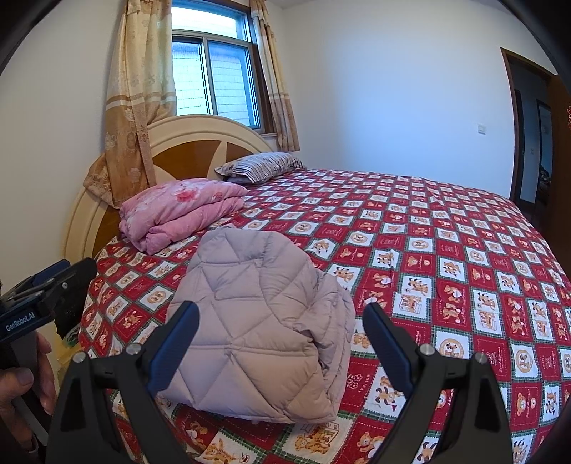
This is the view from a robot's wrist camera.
The depth at the spot at (195,71) is 118.3 centimetres.
In this image, the depth of the spot at (198,403) is roughly 19.2 centimetres.
Looking through the camera, the spot at (305,367) is about 20.6 centimetres away.
Between the spot at (126,121) and the spot at (401,166), the one that lies farther from the camera is the spot at (401,166).
The spot at (126,121) and the spot at (401,166) are 226.2 centimetres apart.
The spot at (265,256) sits 35.0 centimetres from the camera.
